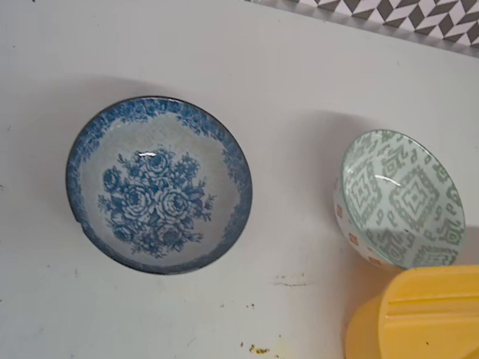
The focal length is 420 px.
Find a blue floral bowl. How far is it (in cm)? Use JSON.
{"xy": [158, 181], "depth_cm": 31.6}
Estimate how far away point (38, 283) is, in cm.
27.6
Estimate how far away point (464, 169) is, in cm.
47.1
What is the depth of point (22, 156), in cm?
30.9
